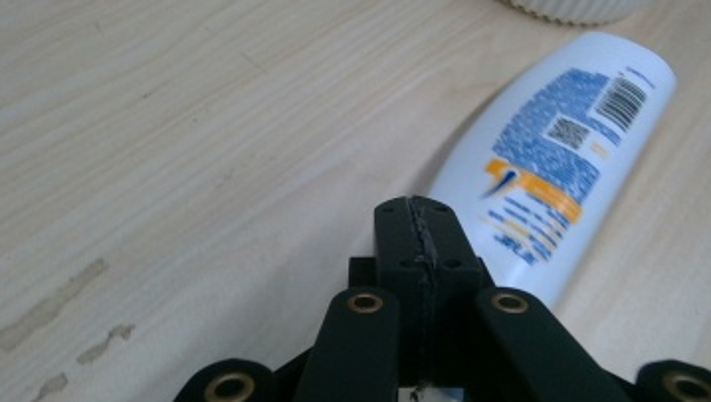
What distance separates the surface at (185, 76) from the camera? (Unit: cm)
The picture puts the surface at (185, 76) at a depth of 20.4 centimeters.
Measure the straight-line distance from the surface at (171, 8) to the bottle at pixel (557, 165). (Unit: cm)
The Euclidean distance from the surface at (171, 8) to the bottle at pixel (557, 165) measures 20.1 centimeters.
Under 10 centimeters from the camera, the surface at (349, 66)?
No
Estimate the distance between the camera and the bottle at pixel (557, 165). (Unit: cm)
Relative to the camera, the bottle at pixel (557, 165) sits at a depth of 14.9 centimeters.
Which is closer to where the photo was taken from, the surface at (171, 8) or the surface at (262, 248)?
The surface at (171, 8) and the surface at (262, 248) differ in depth, and the closer of them is the surface at (262, 248).
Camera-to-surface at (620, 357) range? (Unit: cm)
The distance between the camera and the surface at (620, 357) comes out to 15.6 centimeters.
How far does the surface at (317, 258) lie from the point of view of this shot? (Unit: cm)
Looking through the camera, the surface at (317, 258) is about 16.6 centimeters away.
